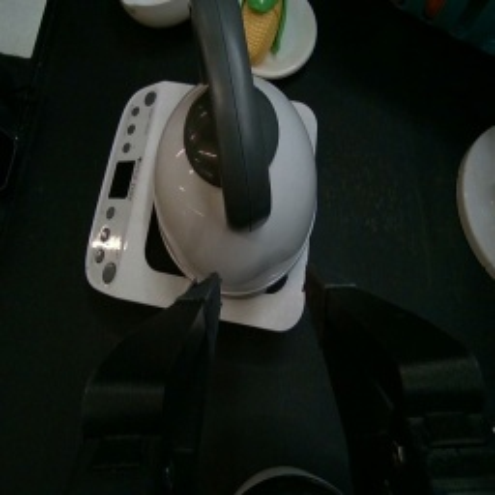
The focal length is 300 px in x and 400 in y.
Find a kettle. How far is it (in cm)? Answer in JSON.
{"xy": [236, 171], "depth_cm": 13.5}
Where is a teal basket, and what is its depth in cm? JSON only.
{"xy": [472, 22], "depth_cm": 30.7}
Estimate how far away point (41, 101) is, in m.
0.315
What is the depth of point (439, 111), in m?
0.304
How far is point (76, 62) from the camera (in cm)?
32.9
